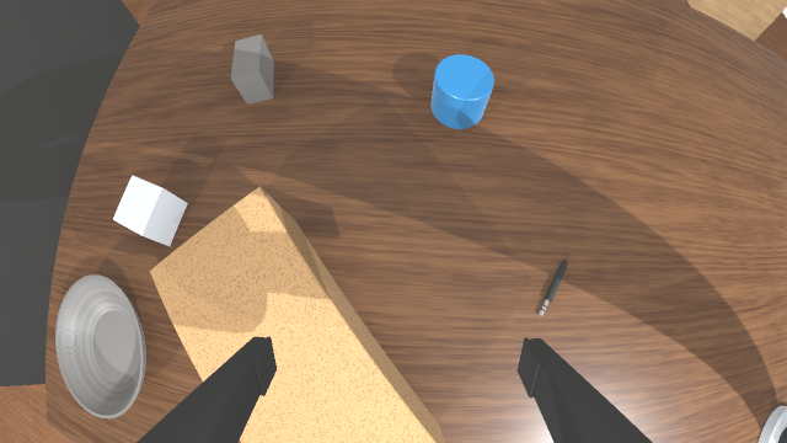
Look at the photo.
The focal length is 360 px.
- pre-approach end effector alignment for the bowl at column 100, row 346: 29 centimeters to the left and 10 centimeters down
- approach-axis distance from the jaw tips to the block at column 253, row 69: 19 centimeters
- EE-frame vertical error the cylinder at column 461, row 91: 12 centimeters up
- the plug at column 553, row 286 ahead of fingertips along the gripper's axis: 12 centimeters
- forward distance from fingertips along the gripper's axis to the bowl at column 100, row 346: 9 centimeters
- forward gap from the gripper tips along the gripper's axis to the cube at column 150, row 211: 12 centimeters
